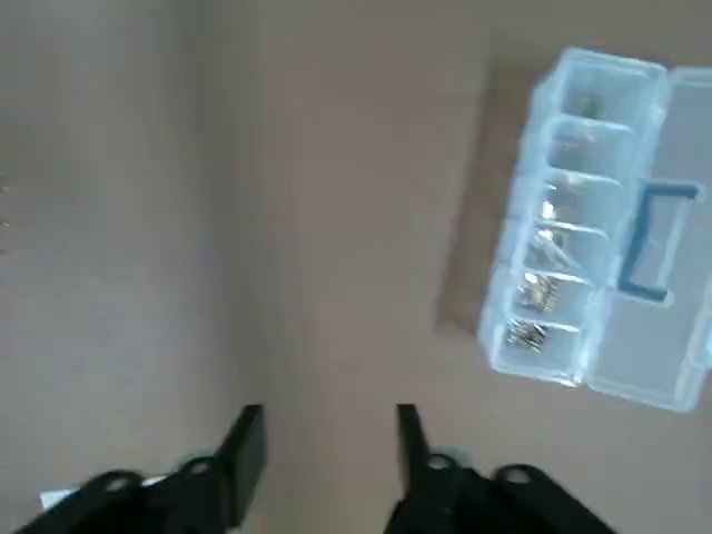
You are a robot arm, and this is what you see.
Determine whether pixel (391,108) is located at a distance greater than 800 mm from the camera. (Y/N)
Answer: N
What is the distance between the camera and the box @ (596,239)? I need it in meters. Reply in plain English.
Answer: Along the camera's viewing axis, the box @ (596,239) is 0.482 m out.
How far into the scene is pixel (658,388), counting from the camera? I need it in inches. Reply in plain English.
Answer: In camera coordinates, pixel (658,388) has a depth of 23.1 in.
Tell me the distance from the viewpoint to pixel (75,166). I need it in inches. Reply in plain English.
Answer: Pixel (75,166) lies at roughly 22.4 in from the camera.
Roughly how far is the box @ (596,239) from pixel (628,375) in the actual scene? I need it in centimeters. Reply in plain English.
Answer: In the real scene, the box @ (596,239) and pixel (628,375) are separated by 23.1 cm, point to point.
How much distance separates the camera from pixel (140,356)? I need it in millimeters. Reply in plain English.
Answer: Pixel (140,356) has a depth from the camera of 605 mm.
